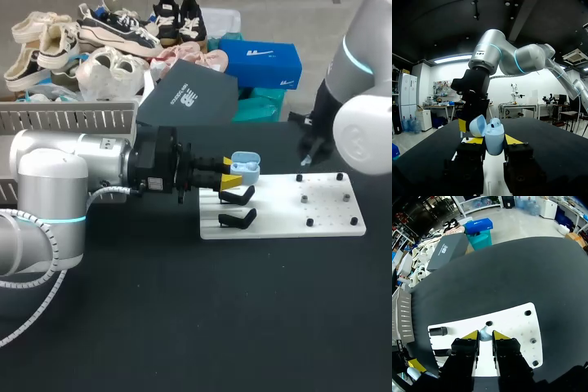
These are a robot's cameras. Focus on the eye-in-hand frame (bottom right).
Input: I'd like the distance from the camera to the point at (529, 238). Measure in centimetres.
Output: approximately 21.5 cm
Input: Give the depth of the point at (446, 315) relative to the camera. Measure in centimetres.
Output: approximately 20.6 cm
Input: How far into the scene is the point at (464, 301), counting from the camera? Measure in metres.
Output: approximately 0.204 m
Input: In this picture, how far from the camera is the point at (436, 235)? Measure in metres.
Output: approximately 0.638 m
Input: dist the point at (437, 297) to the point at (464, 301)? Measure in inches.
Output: approximately 3.9 in
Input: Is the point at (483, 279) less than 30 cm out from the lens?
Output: yes
